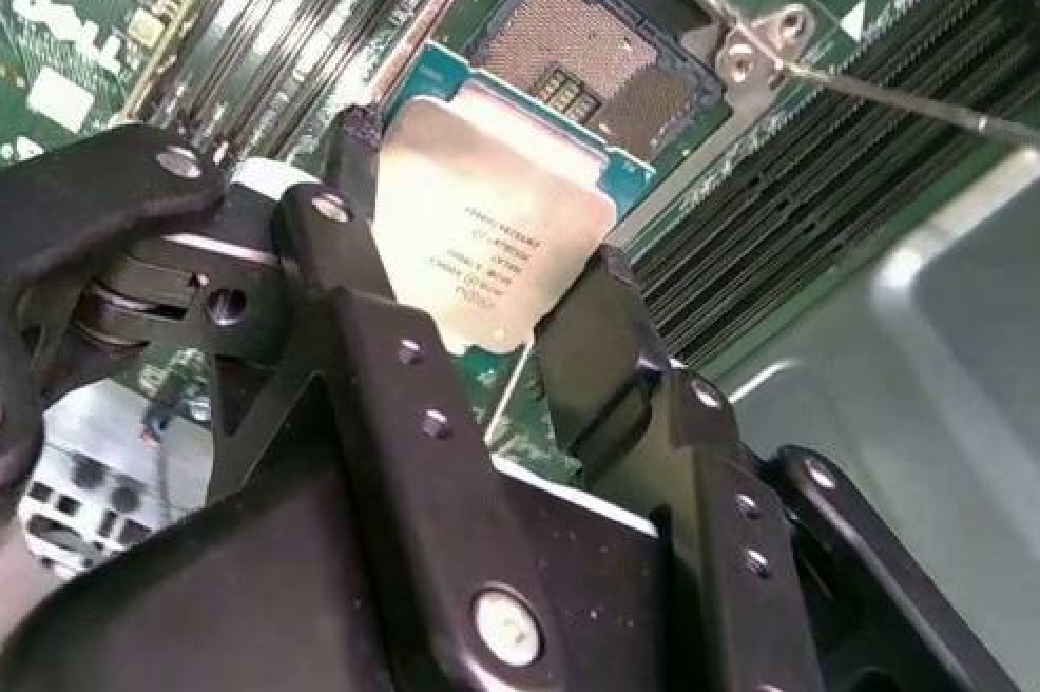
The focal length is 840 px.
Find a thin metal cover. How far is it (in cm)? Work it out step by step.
Location: (494, 216)
Edges: (380, 168), (575, 278)
Span in pixels = sqrt((575 - 380)**2 + (278 - 168)**2) = 224 px
Physical span ~ 4.1 cm
Distance from the camera = focal length * physical span / span in pixels = 840 * 4.1 / 224 = 15.4 cm
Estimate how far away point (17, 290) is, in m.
0.076
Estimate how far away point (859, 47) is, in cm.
18.2
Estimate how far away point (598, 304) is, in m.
0.147
